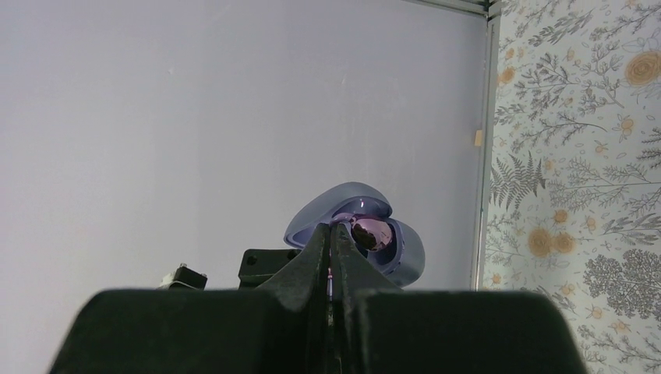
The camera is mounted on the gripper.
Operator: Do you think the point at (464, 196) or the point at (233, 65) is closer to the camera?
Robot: The point at (233, 65)
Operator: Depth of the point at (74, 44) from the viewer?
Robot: 21.1 inches
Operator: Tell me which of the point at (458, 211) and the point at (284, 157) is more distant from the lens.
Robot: The point at (458, 211)
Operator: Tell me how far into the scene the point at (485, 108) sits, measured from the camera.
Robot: 27.2 inches
